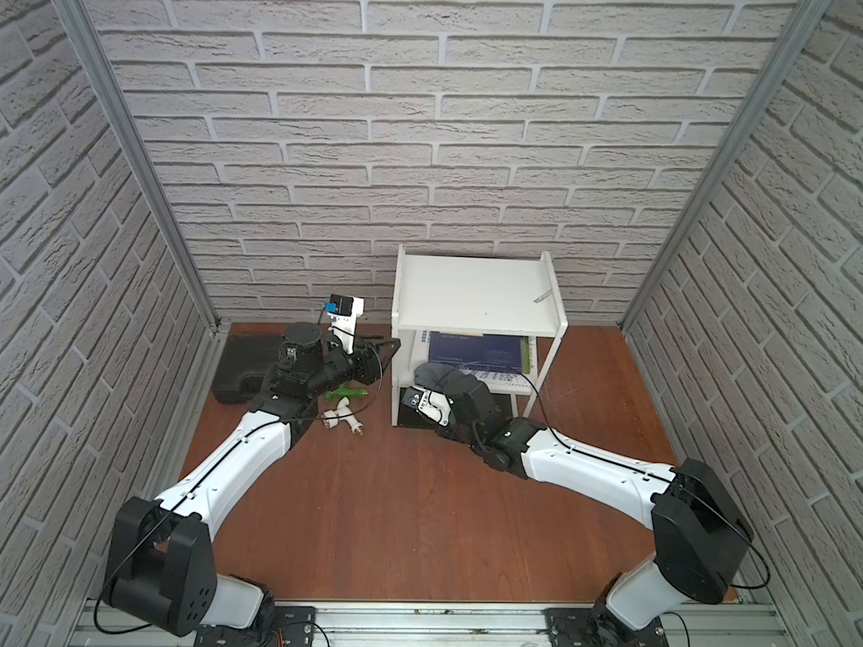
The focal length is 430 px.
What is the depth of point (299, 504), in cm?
90.7
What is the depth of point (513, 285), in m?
0.81
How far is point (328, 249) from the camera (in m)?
1.08
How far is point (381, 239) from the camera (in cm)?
105.8
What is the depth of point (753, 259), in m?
0.82
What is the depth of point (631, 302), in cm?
120.3
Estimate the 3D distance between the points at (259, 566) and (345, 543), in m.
0.16
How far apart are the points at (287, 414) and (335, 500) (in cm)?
38.1
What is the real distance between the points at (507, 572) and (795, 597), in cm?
47.9
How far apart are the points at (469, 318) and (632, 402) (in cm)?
57.1
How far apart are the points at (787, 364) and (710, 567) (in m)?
0.51
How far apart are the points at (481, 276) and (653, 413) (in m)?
0.58
